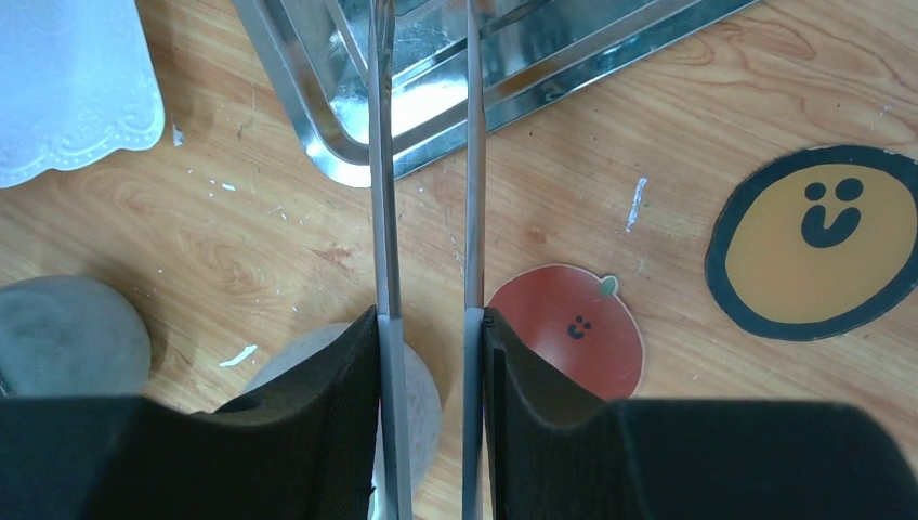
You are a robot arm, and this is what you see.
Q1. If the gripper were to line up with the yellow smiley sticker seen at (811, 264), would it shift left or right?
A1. right

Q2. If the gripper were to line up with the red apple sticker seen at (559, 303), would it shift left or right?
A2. right

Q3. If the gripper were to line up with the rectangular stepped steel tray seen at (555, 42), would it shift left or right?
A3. right

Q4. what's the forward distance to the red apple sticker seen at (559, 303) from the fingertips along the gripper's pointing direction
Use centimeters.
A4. 5.3 centimeters

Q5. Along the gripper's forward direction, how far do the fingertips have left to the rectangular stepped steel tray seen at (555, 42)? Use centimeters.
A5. 12.6 centimeters

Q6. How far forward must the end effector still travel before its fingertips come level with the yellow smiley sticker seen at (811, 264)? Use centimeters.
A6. 4.8 centimeters

